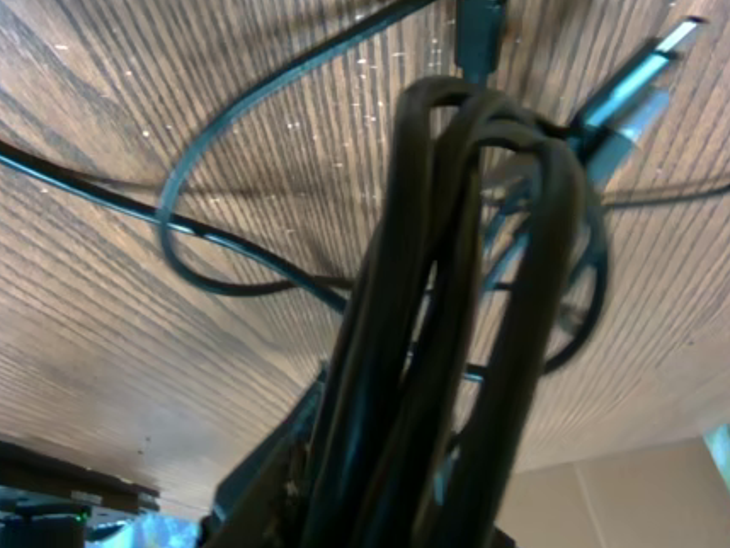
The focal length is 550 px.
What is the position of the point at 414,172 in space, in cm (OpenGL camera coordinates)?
(0.7, 1.4, -7.8)

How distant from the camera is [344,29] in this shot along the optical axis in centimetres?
13.9

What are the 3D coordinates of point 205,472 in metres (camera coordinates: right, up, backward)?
(-0.152, -0.188, -0.518)

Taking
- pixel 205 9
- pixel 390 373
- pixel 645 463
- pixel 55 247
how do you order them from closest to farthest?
pixel 390 373 < pixel 205 9 < pixel 55 247 < pixel 645 463

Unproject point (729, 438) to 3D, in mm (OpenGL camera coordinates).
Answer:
(549, -248, -850)

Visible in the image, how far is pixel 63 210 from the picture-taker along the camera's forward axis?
0.578 feet

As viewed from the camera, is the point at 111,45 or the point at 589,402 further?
the point at 589,402

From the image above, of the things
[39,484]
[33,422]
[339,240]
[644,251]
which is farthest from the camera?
[39,484]

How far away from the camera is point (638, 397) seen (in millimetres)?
568

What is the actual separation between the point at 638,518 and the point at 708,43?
88.5 centimetres

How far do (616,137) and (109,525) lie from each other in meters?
0.548

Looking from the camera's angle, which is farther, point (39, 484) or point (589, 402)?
point (589, 402)

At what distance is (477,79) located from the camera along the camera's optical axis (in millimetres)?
154

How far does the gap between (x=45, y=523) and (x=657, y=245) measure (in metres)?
0.445

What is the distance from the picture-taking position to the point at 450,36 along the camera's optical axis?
14.7 centimetres

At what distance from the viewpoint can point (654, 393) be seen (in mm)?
572

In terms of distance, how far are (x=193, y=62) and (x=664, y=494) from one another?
97.9 cm

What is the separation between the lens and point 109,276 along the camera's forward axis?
0.701 feet

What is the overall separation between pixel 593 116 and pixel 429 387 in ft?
0.475

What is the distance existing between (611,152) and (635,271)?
12.8 cm

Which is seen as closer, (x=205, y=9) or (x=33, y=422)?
(x=205, y=9)

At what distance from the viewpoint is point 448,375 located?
0.071m

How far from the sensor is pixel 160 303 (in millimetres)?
238
